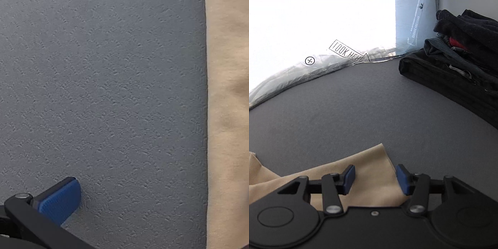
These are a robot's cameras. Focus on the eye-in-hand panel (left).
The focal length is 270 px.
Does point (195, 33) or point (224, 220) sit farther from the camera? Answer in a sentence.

As for point (195, 33) and point (224, 220), the farther away is point (195, 33).

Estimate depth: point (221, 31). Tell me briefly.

The depth of point (221, 31) is 0.146m.

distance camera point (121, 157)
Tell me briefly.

Point (121, 157) is at a depth of 0.148m.

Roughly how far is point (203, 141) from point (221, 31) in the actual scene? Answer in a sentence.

The vector from point (203, 141) to point (221, 31) has a length of 0.067m.

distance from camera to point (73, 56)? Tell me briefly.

The camera's distance to point (73, 56) comes out to 0.164m.

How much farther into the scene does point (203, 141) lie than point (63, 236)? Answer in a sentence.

Point (203, 141) is more remote from the camera than point (63, 236) by 0.070m.

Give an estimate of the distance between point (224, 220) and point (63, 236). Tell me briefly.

Point (63, 236) lies at a distance from point (224, 220) of about 0.086m.

